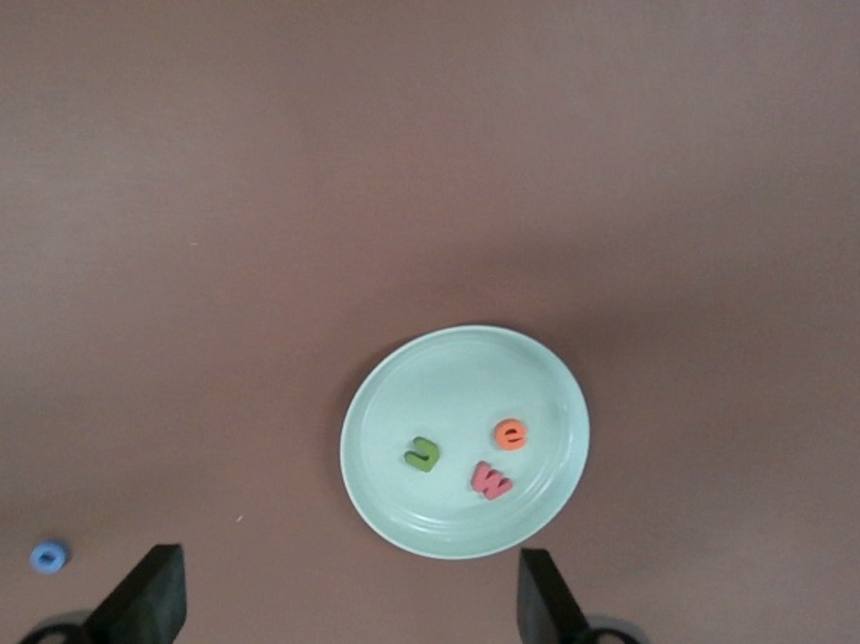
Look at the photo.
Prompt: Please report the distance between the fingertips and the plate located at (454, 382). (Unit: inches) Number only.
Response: 11.5

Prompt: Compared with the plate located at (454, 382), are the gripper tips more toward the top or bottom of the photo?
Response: bottom

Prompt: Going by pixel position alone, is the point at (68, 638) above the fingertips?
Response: no

